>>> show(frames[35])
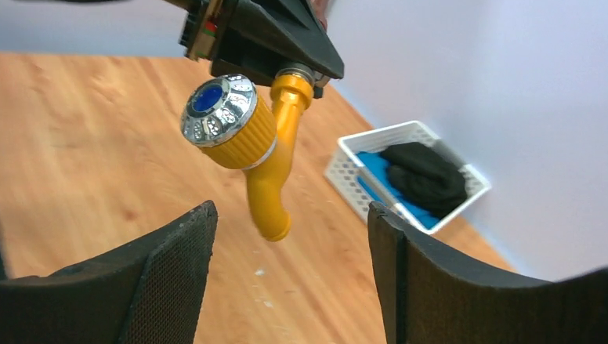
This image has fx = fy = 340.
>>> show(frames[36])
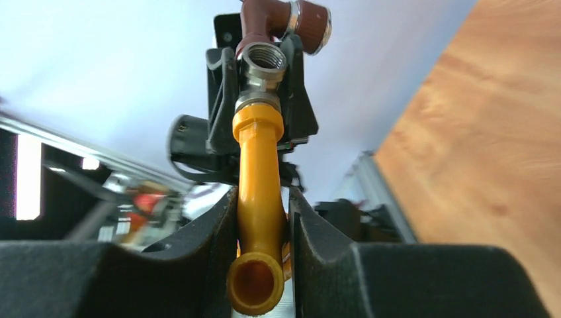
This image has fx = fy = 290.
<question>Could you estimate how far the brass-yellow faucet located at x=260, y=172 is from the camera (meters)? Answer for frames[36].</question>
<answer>0.136 metres or so.</answer>
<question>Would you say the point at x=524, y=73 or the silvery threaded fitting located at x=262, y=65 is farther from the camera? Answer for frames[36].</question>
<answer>Probably the point at x=524, y=73.</answer>
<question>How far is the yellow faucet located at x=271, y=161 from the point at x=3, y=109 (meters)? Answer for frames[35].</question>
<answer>0.462 metres</answer>
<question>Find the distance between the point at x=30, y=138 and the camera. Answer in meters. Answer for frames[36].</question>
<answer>I'd estimate 0.766 metres.</answer>
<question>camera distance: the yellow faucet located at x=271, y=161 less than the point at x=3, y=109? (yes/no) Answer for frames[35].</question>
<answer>Yes</answer>
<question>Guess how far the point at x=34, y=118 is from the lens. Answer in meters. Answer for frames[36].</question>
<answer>Approximately 0.729 metres.</answer>
